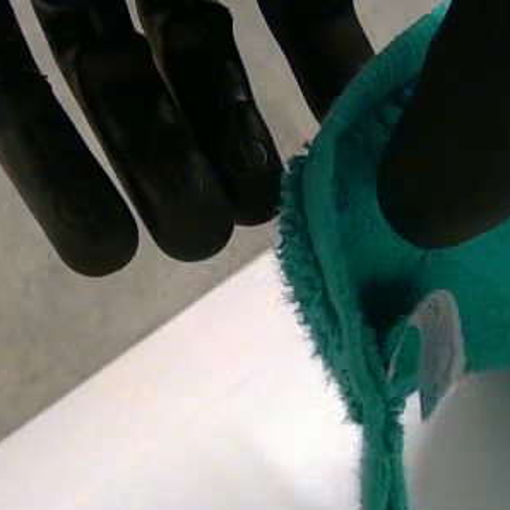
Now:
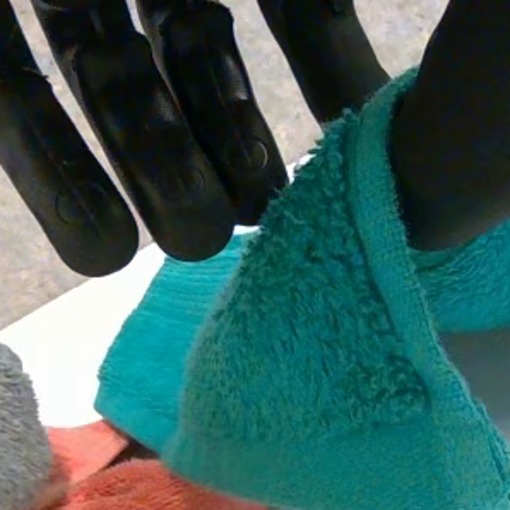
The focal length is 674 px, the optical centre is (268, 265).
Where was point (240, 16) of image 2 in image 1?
hidden
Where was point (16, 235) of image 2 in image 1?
out of view
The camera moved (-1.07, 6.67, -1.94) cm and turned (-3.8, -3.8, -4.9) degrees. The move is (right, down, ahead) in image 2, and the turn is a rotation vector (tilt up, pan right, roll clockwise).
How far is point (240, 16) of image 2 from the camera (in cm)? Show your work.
In image 1: hidden, so can't triangulate
Estimated depth ≈ 61.8 cm
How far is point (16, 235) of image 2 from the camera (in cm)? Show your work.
In image 1: out of view, so can't triangulate
Estimated depth ≈ 60.1 cm
